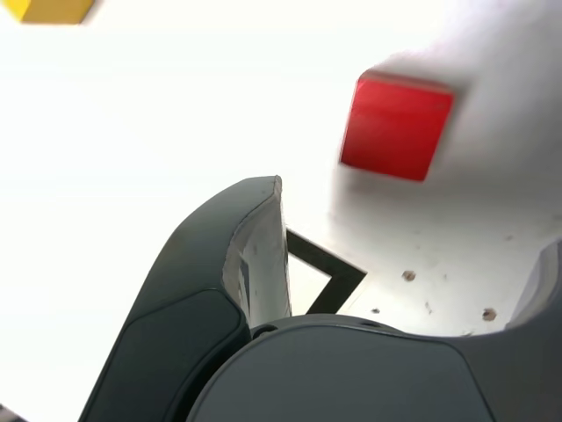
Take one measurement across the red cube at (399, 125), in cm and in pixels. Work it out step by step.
Real size ≈ 4.1 cm
Edges: (348, 114), (441, 135)
Size in pixels = √((441 - 348)² + (135 - 114)²) = 95 px
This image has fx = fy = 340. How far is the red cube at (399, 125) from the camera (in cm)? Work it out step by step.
Depth = focal length × real size / size in pixels = 340 × 4.1 / 95 = 14.7 cm
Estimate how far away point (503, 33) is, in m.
0.156
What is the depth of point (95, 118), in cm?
24.7
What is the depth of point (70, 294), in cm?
35.3
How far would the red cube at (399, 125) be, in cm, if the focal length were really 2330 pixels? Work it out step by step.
Depth = focal length × real size / size in pixels = 2330 × 4.1 / 95 = 100.6 cm
